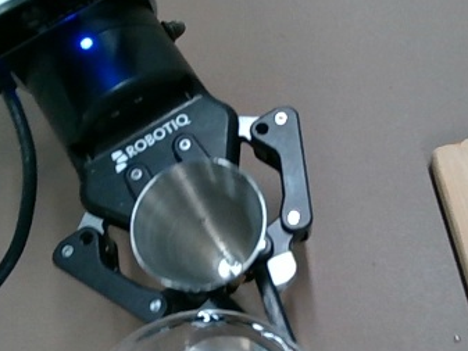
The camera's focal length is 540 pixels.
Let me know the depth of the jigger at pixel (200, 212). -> 7.6 inches or so.
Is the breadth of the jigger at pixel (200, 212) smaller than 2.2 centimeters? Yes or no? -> No.
